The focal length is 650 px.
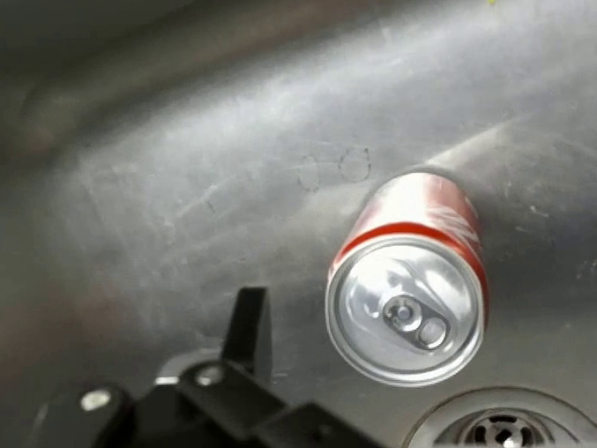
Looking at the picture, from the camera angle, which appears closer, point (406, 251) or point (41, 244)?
point (406, 251)

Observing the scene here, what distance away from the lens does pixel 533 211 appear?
290 millimetres

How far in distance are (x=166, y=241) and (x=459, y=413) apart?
0.17 m

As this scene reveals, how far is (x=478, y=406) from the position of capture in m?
0.31

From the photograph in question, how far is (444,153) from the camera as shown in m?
0.29

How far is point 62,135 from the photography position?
318 mm

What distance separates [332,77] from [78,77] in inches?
4.63

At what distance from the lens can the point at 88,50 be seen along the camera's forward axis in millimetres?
287

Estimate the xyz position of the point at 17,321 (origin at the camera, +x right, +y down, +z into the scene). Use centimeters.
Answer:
(-12.0, 4.2, 27.9)

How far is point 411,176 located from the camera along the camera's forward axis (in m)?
0.29

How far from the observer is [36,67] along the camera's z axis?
0.922 feet

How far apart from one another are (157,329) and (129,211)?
6.3cm

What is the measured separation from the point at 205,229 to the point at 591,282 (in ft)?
0.60

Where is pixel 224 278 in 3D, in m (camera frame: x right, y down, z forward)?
(-0.037, 0.027, 0.326)

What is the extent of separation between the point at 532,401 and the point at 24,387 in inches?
8.96

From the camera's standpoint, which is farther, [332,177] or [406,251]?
[332,177]

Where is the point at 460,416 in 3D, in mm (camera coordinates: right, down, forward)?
(80, 95, 313)

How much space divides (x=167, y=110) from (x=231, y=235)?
0.07 metres

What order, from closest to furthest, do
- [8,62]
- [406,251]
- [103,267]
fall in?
1. [406,251]
2. [8,62]
3. [103,267]

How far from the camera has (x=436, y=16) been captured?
28.4cm

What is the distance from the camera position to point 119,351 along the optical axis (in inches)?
13.15

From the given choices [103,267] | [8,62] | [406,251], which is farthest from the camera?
[103,267]

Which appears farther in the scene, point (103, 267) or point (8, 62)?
point (103, 267)
